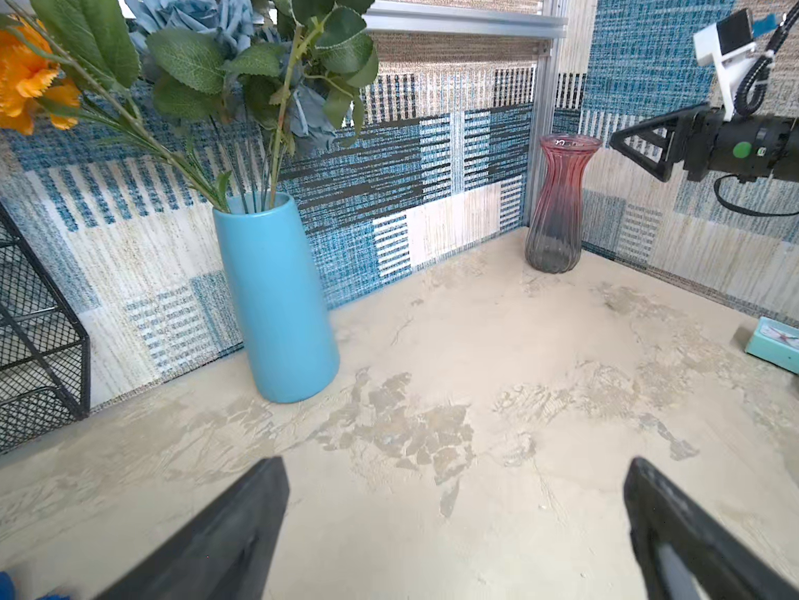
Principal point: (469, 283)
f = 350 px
vector from the fingertips to the veined leaf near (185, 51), camera axes (x right, y up, z backward), in mm?
(-194, 205, -162)
vector from the fingertips to the blue vase, camera axes (x right, y up, z backward), in mm?
(-173, 42, -252)
